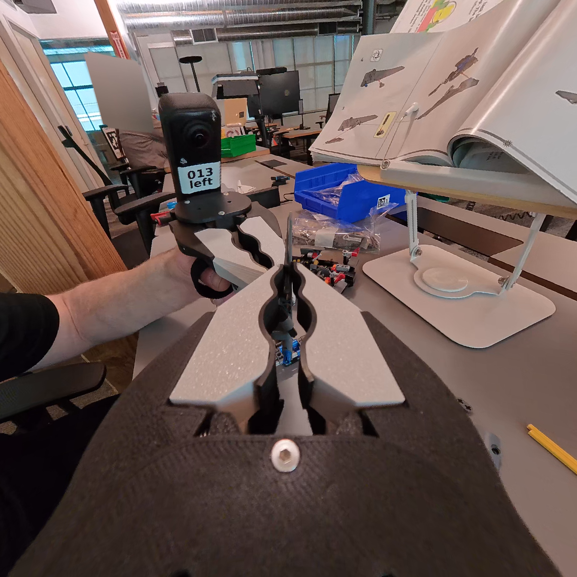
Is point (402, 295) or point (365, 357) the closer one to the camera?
point (365, 357)

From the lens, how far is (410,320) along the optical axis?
335 mm

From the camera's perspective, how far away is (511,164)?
23.0 centimetres

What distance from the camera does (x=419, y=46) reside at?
350 millimetres

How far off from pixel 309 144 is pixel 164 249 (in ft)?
13.824

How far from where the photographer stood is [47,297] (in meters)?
0.363

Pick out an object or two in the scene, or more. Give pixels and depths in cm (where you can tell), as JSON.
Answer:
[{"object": "open instruction book", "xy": [406, 103], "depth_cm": 34.4}, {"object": "partly built black chassis", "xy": [328, 271]}, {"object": "panel", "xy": [289, 246], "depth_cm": 13.4}]

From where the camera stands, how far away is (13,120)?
47.2 cm

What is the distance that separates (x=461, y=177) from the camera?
0.841ft

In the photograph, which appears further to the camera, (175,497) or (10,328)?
(10,328)

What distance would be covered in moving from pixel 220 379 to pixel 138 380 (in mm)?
23

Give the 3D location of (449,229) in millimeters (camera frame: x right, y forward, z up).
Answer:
(353, 532, 129)

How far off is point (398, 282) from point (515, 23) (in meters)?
0.311

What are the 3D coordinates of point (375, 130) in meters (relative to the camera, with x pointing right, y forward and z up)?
(0.131, 0.367, 0.240)

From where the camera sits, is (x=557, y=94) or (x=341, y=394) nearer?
(x=341, y=394)

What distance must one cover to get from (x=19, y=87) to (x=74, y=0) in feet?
5.895

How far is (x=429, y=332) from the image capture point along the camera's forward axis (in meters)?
0.316

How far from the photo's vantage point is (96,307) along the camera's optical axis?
0.347m
